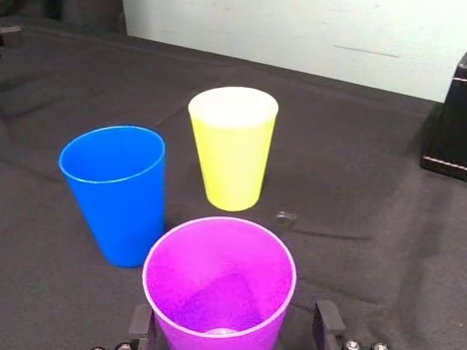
Along its longest axis, how long is the blue plastic cup near 114,193? Use millimetres. Just the number.
Answer:
94
How wide is the blue plastic cup near 114,193, so I know how far to open the claw? Use millimetres. Just the number.
Answer:
55
What's the distance between the black-clothed counter near 6,274 and the yellow-green plastic cup near 232,148? Use millimetres. Just the number.
Answer:
179
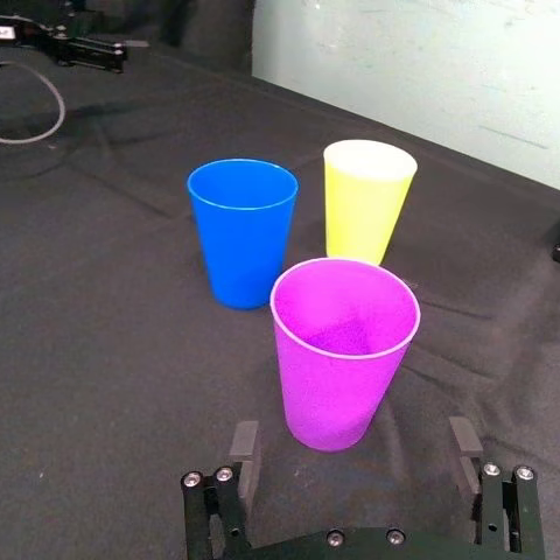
Along its longest axis, how long is the blue cup near 243,230? Use millimetres. Just the number.
Answer:
94
How wide is the blue cup near 243,230, so I know how far to open the claw? Use millimetres. Just the number.
Answer:
54
